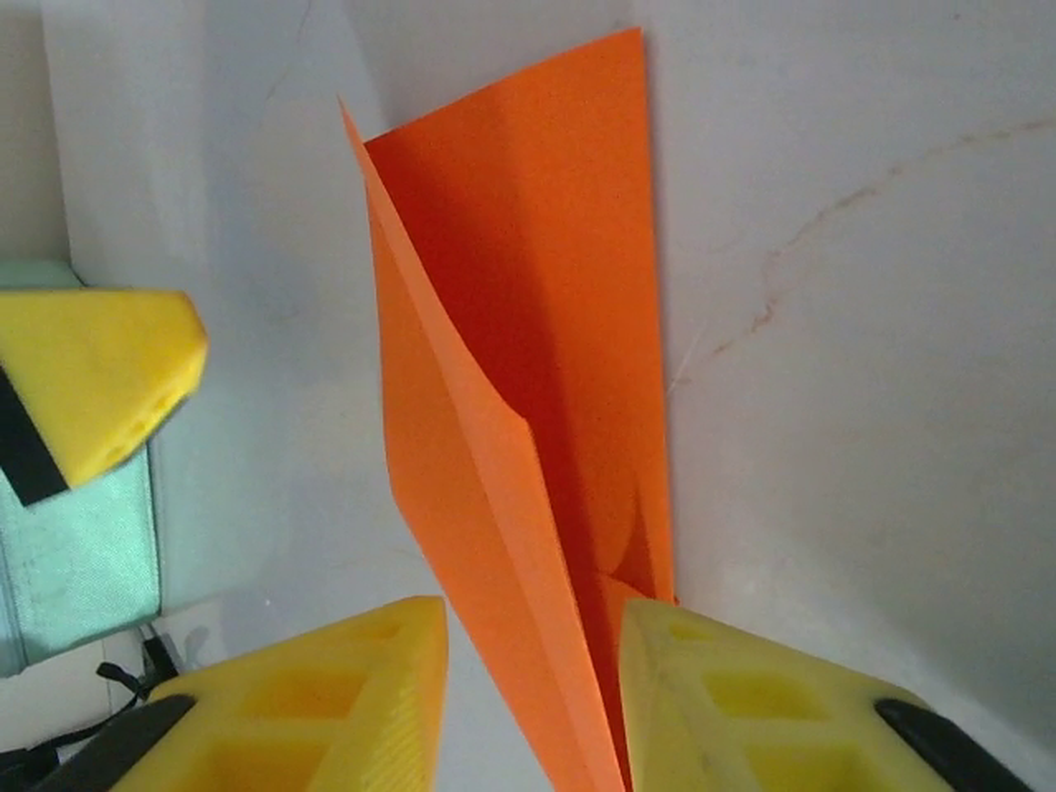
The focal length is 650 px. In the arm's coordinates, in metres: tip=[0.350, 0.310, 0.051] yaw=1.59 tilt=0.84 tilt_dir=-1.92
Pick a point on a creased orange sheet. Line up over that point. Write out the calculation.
Creased orange sheet: pixel (512, 198)
Going straight down, the gripper lands at: (675, 554)
Gap right in the image ≈ -0.041 m
Gap up in the image ≈ 0.066 m
Image right, in the arm's axes = (cos(yaw), sin(yaw)) = (cos(1.59), sin(1.59)) = (-0.019, 1.000)
Image up, in the arm's axes = (-sin(yaw), cos(yaw)) = (-1.000, -0.019)
Move = gap right * image right + gap up * image up = -0.041 * (-0.019, 1.000) + 0.066 * (-1.000, -0.019) = (-0.065, -0.042) m
Target = tip + move = (0.350, 0.310) + (-0.065, -0.042) = (0.285, 0.268) m
Length of the move = sqrt((-0.065)^2 + (-0.042)^2) = 0.077 m
Lined up before moving (within 0.02 m)? 0.077 >= 0.02, so no
